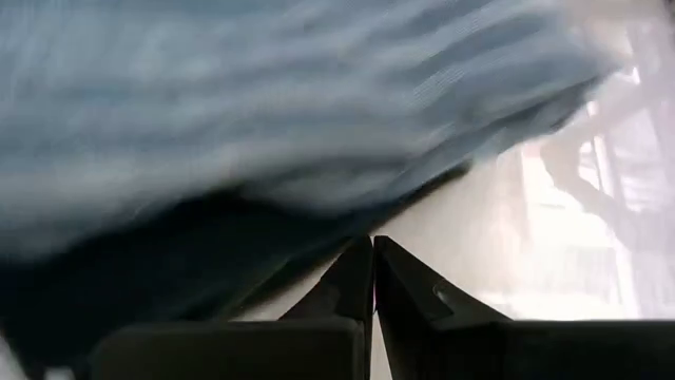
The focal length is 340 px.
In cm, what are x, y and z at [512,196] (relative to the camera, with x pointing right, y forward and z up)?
(11.1, 22.0, -0.2)

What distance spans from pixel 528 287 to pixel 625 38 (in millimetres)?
255

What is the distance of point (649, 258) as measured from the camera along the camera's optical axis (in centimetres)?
22.9

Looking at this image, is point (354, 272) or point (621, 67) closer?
point (354, 272)

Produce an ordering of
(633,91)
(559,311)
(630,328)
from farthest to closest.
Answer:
(633,91)
(559,311)
(630,328)

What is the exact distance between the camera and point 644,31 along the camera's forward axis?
0.304 metres

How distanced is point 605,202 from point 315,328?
274 mm

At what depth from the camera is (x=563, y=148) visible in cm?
24.2

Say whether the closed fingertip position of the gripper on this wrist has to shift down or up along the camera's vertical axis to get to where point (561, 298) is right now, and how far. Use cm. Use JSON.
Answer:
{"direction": "down", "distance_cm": 4.3}

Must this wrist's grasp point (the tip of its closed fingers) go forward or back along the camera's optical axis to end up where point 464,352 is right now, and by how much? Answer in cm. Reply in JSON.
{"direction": "back", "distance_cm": 6.5}

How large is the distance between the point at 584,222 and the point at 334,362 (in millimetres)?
249

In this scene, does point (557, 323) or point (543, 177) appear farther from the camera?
point (543, 177)

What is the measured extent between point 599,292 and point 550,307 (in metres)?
0.041

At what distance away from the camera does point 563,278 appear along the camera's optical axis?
20.5 centimetres

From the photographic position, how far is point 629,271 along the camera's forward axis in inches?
8.67

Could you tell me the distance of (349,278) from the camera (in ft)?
0.246

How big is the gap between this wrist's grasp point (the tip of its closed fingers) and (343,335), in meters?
0.076

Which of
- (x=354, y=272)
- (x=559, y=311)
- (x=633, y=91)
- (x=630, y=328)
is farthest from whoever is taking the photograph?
(x=633, y=91)

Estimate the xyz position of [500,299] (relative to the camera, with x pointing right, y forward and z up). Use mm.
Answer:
(90, 191, -60)

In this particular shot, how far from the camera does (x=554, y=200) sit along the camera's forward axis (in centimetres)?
22.6

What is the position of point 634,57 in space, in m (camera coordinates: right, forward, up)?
(0.252, 0.290, 0.116)

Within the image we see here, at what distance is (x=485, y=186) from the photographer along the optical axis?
21.7 centimetres

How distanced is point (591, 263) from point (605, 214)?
0.041 meters

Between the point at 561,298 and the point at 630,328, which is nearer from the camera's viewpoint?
the point at 630,328

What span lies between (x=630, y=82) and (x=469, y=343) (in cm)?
34.3

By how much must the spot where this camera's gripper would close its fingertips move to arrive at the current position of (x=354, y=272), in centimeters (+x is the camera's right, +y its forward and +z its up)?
(-0.7, -3.1, 0.1)

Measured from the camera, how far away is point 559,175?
234 millimetres
